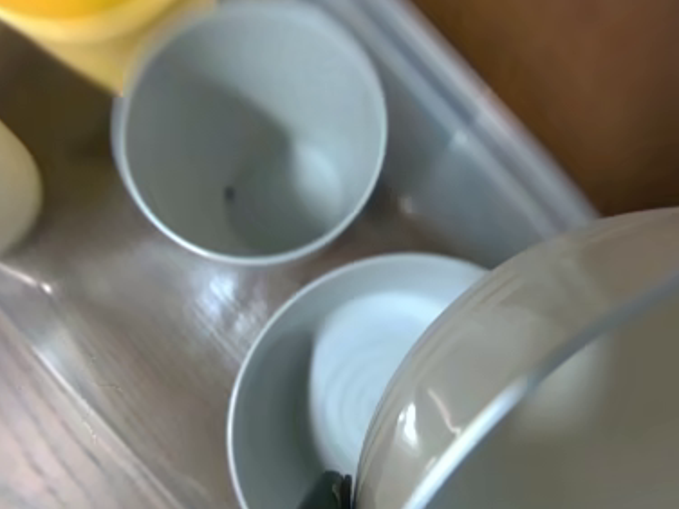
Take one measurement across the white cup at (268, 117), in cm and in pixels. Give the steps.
Real size ≈ 7.7 cm
Opposite edges: (159, 227), (350, 36)
Size in pixels = sqrt((350 - 159)^2 + (227 - 36)^2) = 270 px
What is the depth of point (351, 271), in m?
0.23
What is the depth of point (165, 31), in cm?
16.5
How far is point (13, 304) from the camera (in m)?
0.25
